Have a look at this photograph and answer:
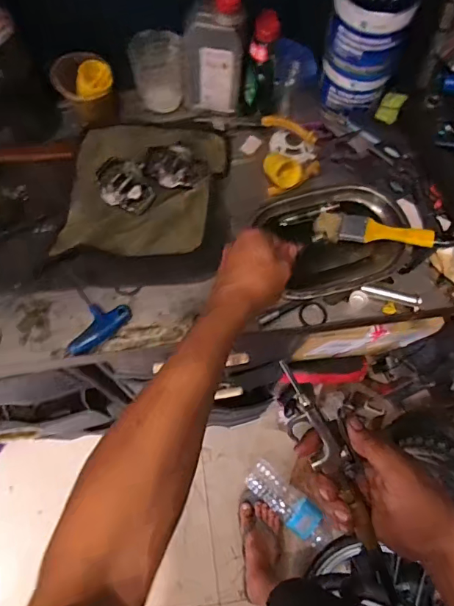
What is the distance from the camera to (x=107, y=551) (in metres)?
0.292

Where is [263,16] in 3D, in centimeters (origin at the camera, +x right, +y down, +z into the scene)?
(4.5, -35.5, 57.4)

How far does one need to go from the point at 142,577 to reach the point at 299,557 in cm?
108.8

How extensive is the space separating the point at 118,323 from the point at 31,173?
0.865ft

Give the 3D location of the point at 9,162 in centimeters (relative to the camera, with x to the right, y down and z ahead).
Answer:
(-31.1, -20.2, 66.3)

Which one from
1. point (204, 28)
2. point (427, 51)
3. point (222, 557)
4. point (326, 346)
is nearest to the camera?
point (204, 28)

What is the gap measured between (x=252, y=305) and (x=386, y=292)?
0.254 m

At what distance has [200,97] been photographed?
2.205 feet

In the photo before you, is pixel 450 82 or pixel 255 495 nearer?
pixel 450 82

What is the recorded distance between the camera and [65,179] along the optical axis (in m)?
0.652

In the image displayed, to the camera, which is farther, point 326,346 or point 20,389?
point 326,346

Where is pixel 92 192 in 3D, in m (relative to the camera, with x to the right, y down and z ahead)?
(-0.188, -0.154, 0.644)

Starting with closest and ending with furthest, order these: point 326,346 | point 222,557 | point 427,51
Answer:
point 427,51
point 326,346
point 222,557

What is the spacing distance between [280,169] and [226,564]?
1090 millimetres

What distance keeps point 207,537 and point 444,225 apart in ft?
3.482

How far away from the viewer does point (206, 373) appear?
0.367 m

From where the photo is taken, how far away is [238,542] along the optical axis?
1268 mm

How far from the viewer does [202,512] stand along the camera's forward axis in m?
1.306

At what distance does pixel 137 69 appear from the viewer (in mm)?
663

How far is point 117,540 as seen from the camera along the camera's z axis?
298 mm

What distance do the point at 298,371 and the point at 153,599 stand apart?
731mm

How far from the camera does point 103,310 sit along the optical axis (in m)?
0.587
